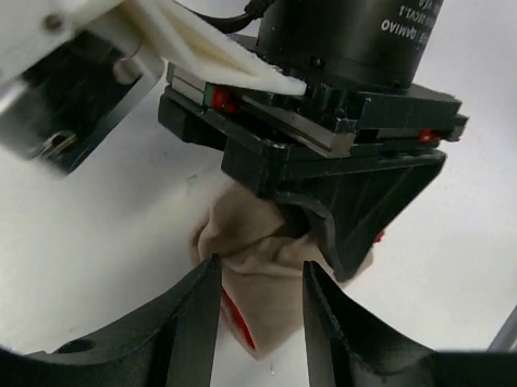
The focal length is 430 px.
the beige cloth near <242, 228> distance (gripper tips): 5 cm
